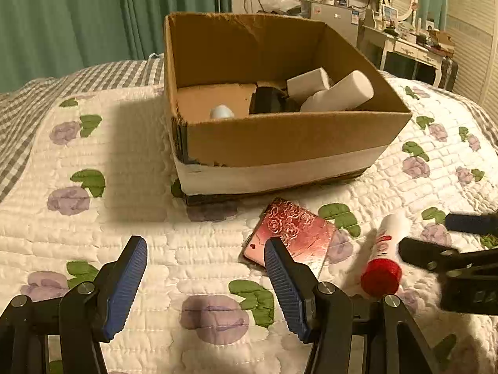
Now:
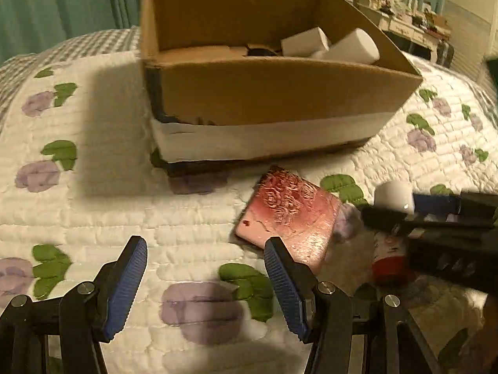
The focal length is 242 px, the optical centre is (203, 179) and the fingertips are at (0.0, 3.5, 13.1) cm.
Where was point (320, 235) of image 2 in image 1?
[316, 256]
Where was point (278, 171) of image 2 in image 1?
[281, 202]
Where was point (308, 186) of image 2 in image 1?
[306, 215]
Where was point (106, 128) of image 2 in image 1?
[130, 160]
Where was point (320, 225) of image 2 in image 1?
[316, 247]
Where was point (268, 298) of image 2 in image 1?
[270, 308]
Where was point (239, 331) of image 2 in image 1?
[243, 335]
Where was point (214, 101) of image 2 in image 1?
[227, 150]
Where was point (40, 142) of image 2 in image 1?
[69, 169]
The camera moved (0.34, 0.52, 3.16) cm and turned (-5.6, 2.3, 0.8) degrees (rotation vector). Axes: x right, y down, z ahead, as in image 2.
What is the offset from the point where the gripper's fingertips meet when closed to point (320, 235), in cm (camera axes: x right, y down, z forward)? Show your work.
Match in image 1: (316, 256)
Lens distortion: too large to triangulate
Depth ≈ 15.6 cm
Right of the camera ≈ 8.3 cm
Down from the camera ≈ 4.0 cm
Offset = (right, down, depth) - fingertips = (8.3, 4.0, 15.6) - (0.0, 3.5, 13.1) = (8.3, 0.5, 2.5) cm
Between the fingers? no
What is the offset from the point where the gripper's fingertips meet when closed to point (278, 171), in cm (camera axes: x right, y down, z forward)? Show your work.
Match in image 1: (281, 202)
Lens distortion: small
Corrected for the turn = (281, 202) rotated by (5.6, -2.3, -0.8) degrees = (270, 177)
Parallax in x = 270 - 278 = -8 px, too small to triangulate
Depth ≈ 18.5 cm
Right of the camera ≈ 5.9 cm
Down from the camera ≈ -0.6 cm
Offset = (right, down, depth) - fingertips = (5.9, -0.6, 18.5) - (0.0, 3.5, 13.1) = (5.9, -4.1, 5.4) cm
Between the fingers? no
